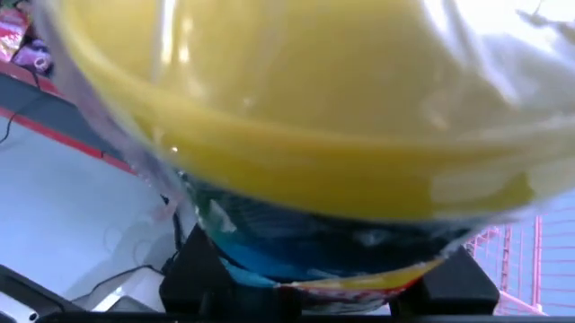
What's the 3D distance pixel (66, 116) to pixel (107, 213)?
approximately 497 mm

What's the 3D distance pixel (52, 167) to pixel (64, 202)?
approximately 174 mm

What's the 3D distance pixel (87, 135) to pixel (29, 171)?
approximately 243 mm

What's the z-distance of pixel (29, 171) from the camera?
approximately 1141 mm

camera to pixel (66, 116) distance pls
approximately 1235 mm

Estimate how far from the lens pixel (64, 202) is.
approximately 1071 mm

What depth would a depth sensor at the camera report for pixel (87, 135)?
approximately 1203 mm

Estimate the distance from the camera to pixel (85, 126).
approximately 1209 mm

